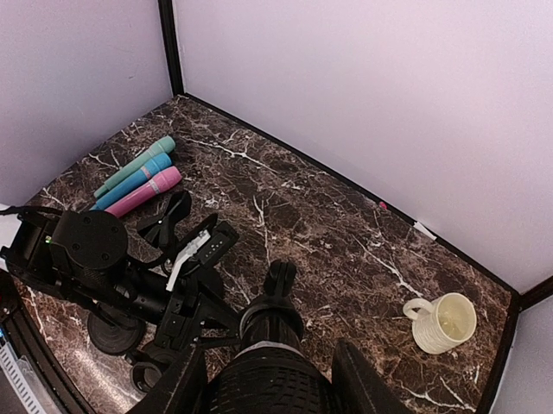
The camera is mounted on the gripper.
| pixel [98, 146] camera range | 729 millimeters |
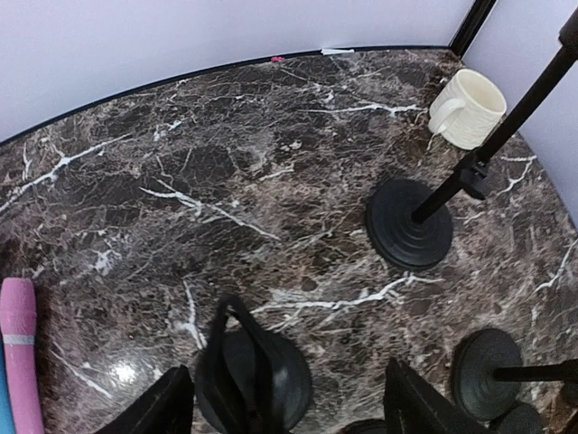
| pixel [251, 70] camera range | 431 millimeters |
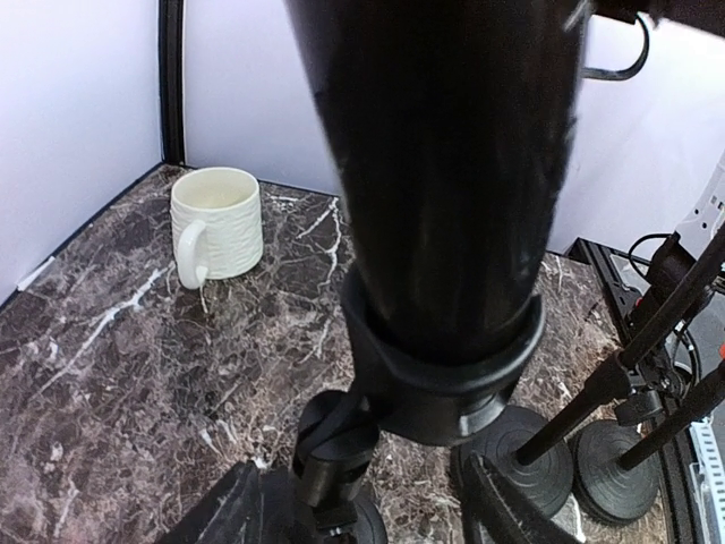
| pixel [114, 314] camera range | 332 millimeters |
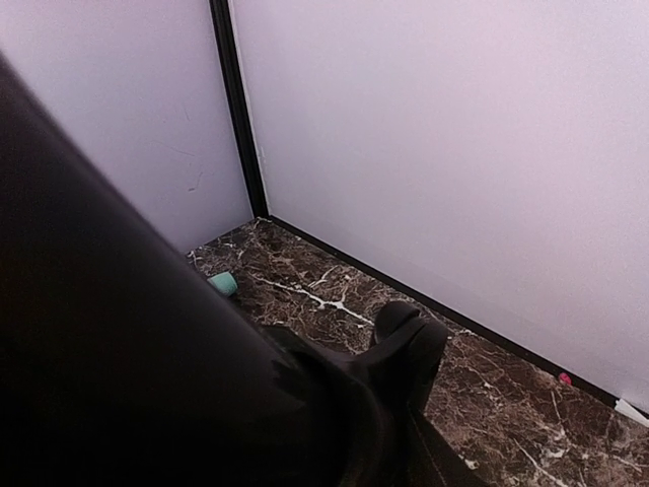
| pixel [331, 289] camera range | 572 millimeters |
